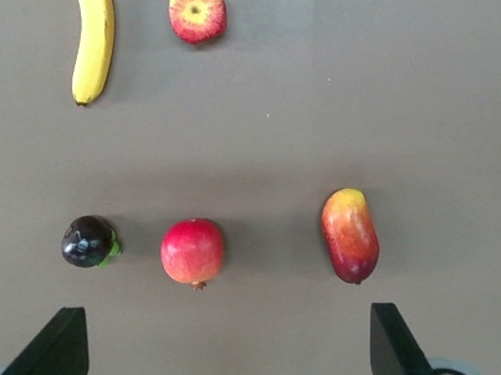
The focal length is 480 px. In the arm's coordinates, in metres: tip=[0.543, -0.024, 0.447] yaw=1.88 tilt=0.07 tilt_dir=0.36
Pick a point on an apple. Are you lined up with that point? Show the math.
Apple: at (197, 5)
Spot straight below the gripper: (253, 125)
Error right in the picture ≈ -0.058 m
Error up in the picture ≈ 0.143 m
Picture right, in the arm's axes = (cos(yaw), sin(yaw)) = (cos(1.88), sin(1.88)) = (-0.304, 0.953)
Picture up, in the arm's axes = (-sin(yaw), cos(yaw)) = (-0.953, -0.304)
Move = error right * picture right + error up * picture up = -0.058 * (-0.304, 0.953) + 0.143 * (-0.953, -0.304) = (-0.119, -0.099) m
Goal = tip + move = (0.543, -0.024) + (-0.119, -0.099) = (0.424, -0.123) m
Length of the move = sqrt((-0.119)^2 + (-0.099)^2) = 0.155 m
Lined up (within 0.02 m)? 0.155 >= 0.02, so no
